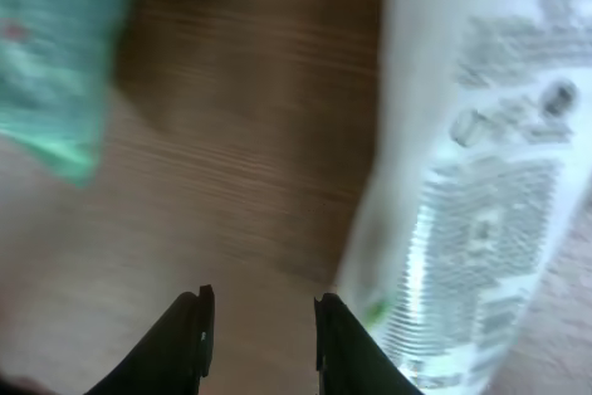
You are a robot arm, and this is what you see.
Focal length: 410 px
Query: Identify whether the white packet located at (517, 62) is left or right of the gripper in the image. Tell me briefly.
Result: The white packet located at (517, 62) is positioned to the gripper's right.
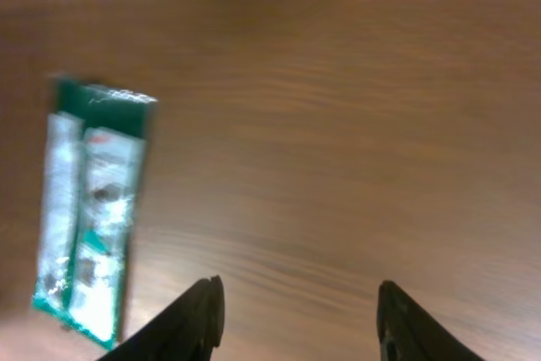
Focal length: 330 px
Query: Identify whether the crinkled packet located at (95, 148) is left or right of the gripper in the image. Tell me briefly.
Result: The crinkled packet located at (95, 148) is positioned to the gripper's left.
